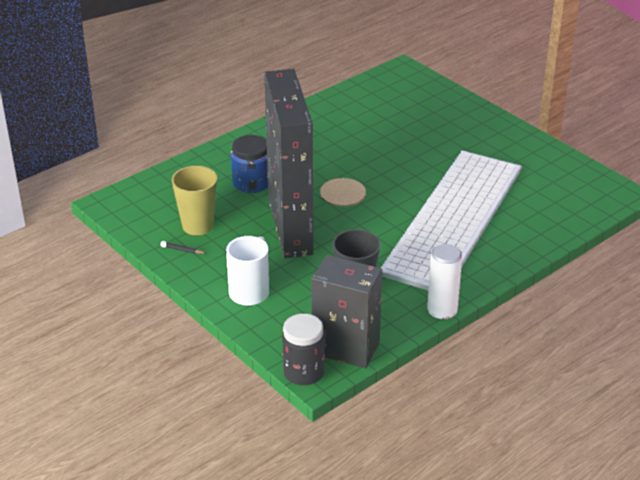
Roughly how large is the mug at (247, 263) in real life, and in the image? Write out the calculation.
True size ≈ 12.0 cm
Edges: (246, 237), (249, 304)
Size in the image = √((249 - 246)² + (304 - 237)²) = 67 px
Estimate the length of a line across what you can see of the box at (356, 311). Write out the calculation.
True size ≈ 11.4 cm
Edges: (312, 310), (380, 313)
Size in the image = √((380 - 312)² + (313 - 310)²) = 68 px
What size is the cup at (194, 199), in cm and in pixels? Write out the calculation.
True size ≈ 13.0 cm
Edges: (194, 166), (194, 234)
Size in the image = 234 - 166 = 68 px
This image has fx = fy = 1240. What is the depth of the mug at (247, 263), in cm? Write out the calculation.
Distance from the camera = focal length · true size / size in the image = 1240 · 12.0 / 67 = 222.1 cm
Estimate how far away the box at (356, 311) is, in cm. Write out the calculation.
Distance from the camera = focal length · true size / size in the image = 1240 · 11.4 / 68 = 207.9 cm
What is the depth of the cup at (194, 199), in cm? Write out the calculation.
Distance from the camera = focal length · true size / size in the image = 1240 · 13.0 / 68 = 237.1 cm
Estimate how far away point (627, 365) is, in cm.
327.6
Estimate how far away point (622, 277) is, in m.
3.559
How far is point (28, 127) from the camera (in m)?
3.849
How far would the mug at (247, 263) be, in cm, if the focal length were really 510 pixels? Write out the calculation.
Distance from the camera = focal length · true size / size in the image = 510 · 12.0 / 67 = 91.3 cm
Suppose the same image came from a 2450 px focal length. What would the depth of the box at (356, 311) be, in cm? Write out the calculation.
Distance from the camera = focal length · true size / size in the image = 2450 · 11.4 / 68 = 410.7 cm
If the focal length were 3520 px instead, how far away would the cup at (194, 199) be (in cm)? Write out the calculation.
Distance from the camera = focal length · true size / size in the image = 3520 · 13.0 / 68 = 672.9 cm
